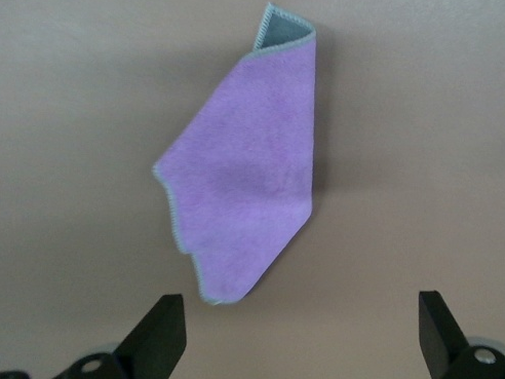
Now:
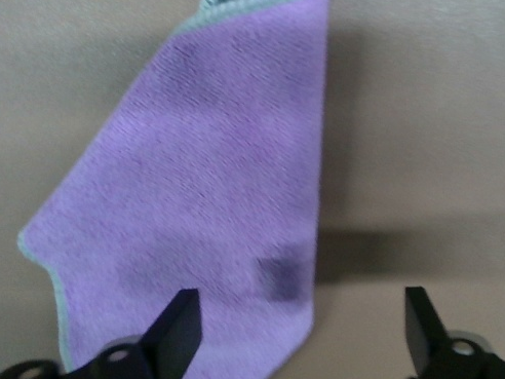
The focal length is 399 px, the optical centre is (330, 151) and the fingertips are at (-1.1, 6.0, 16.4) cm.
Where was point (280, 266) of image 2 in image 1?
[295, 173]
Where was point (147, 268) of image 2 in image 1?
[225, 180]
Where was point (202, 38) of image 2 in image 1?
[256, 62]
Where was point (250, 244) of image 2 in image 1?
[280, 163]
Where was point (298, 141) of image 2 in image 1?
[303, 109]
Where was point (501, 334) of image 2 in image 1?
[425, 217]
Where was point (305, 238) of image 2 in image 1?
[308, 158]
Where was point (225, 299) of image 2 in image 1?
[266, 194]
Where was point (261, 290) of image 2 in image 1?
[285, 187]
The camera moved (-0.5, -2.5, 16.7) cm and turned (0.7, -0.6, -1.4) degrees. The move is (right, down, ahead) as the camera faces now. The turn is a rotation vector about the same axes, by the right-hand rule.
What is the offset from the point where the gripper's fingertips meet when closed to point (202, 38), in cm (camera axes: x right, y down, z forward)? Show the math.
Same point in image 1: (256, 62)
Lens distortion: small
Without the rotation = (256, 62) rotated by (-0.7, 0.6, 1.4) degrees = (263, 66)
Parallax in x = 263 − 202 = 61 px
Pixels from centre = 263 − 330 = -67 px
Depth = (focal length × move right − pixels from centre × move ahead) / parallax = (399 × (-0.5) − (-67) × 16.7) / 61 = (-199.5 − (-1118.9)) / 61 = 919.4 / 61 = 15.1 cm
Right of the camera = (x − centre x) × depth / focal length = (202 − 330) × 15.1 / 399 = -4.8 cm
Down from the camera = (y − centre y) × depth / focal length = (38 − 151) × 15.1 / 399 = -4.3 cm
From the fingertips = (right, down, depth) − fingertips = (-4.8, -4.3, 15.1) − (-1.1, 6.0, 16.4) = (-3.7, -10.3, -1.3) cm
If I closed now, would that point be between the fingertips? no
